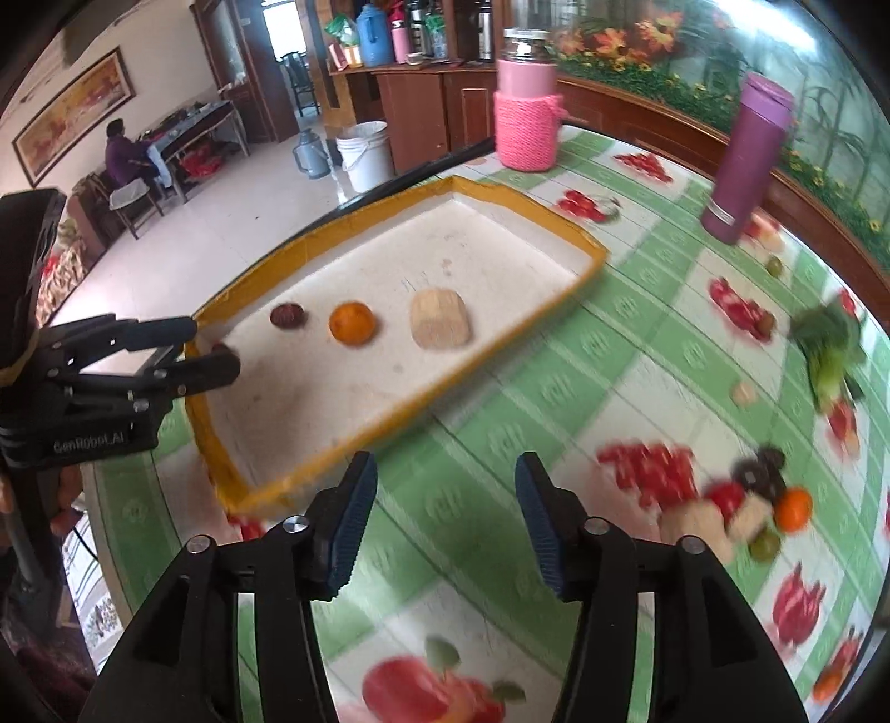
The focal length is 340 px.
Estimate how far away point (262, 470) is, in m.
0.195
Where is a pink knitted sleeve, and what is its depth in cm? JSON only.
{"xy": [526, 131], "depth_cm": 30.8}
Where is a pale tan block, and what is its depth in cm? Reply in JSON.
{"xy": [440, 318], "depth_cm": 20.8}
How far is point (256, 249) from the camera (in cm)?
160.5
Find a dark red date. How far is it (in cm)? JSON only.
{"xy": [287, 316], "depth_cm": 24.6}
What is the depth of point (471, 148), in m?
0.391
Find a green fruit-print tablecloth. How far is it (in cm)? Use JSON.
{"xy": [501, 401], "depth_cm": 21.1}
